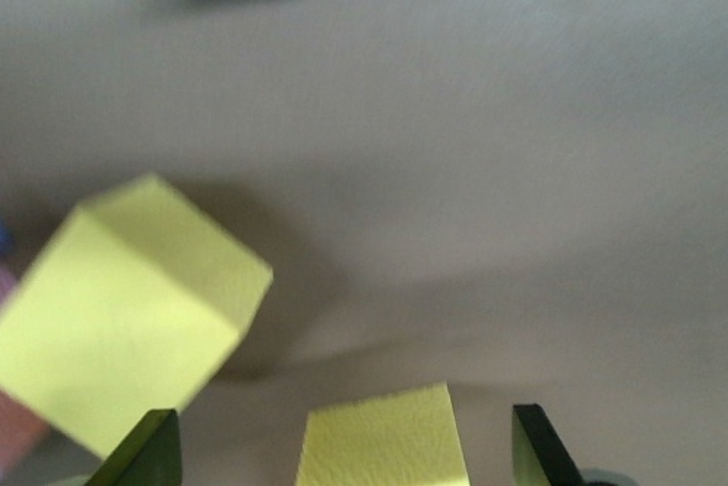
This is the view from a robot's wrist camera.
**Question:** Sideways, where's the yellow block at column 385, row 476 compared to the fingertips?
**Answer:** Right 1 centimeter.

**Question:** wrist cam says up or down from the gripper's centerline for the yellow block at column 385, row 476?
**Answer:** Down.

**Question:** Depth reading at the yellow block at column 385, row 476?
**Answer:** About 19 centimeters.

